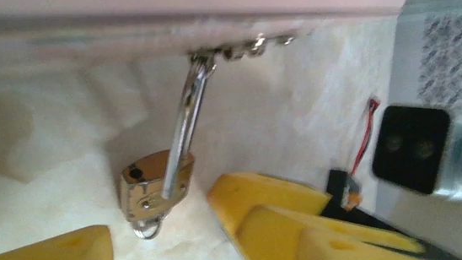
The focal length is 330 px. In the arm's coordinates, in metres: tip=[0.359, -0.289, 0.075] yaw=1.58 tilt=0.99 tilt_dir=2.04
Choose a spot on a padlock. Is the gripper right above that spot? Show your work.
Padlock: pixel (153, 186)
Going straight down, the gripper lands at: (84, 204)
Gap right in the image ≈ 0.016 m
Gap up in the image ≈ 0.008 m
Image right, in the arm's axes = (cos(yaw), sin(yaw)) = (cos(1.58), sin(1.58)) = (-0.009, 1.000)
Image up, in the arm's axes = (-sin(yaw), cos(yaw)) = (-1.000, -0.009)
Move = gap right × image right + gap up × image up = 0.016 × (-0.009, 1.000) + 0.008 × (-1.000, -0.009) = (-0.008, 0.016) m
New position = tip + move = (0.359, -0.289) + (-0.008, 0.016) = (0.351, -0.273) m
Length of the move = √((-0.008)² + 0.016²) = 0.018 m
Lined up (within 0.02 m)? 0.018 < 0.02, so yes
